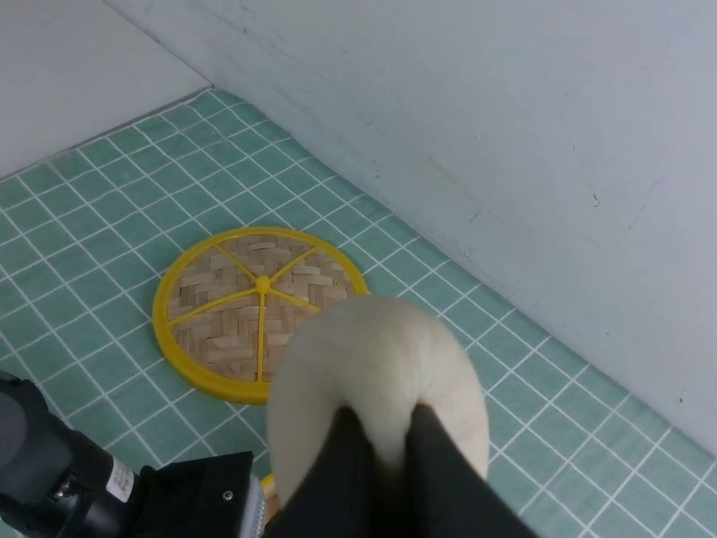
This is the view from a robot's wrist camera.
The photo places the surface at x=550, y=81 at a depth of 58.5 cm.
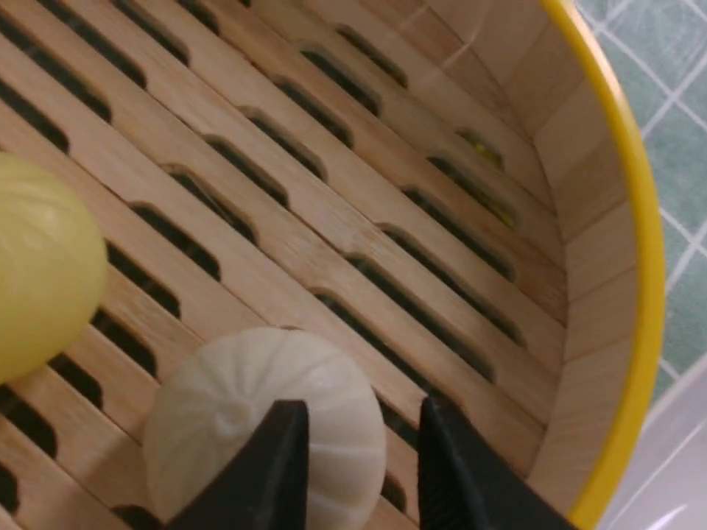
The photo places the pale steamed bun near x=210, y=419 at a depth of 13.6 cm.
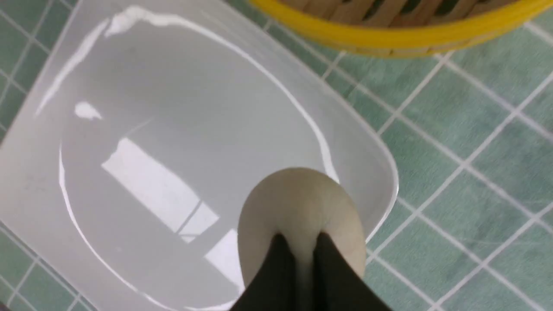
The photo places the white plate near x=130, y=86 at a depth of 27.1 cm.
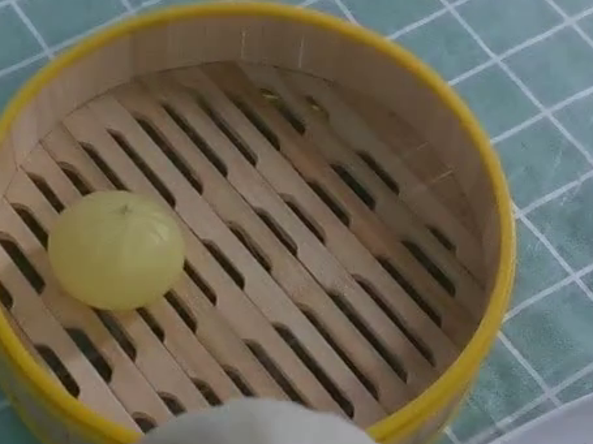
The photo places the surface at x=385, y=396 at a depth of 48.7 cm.
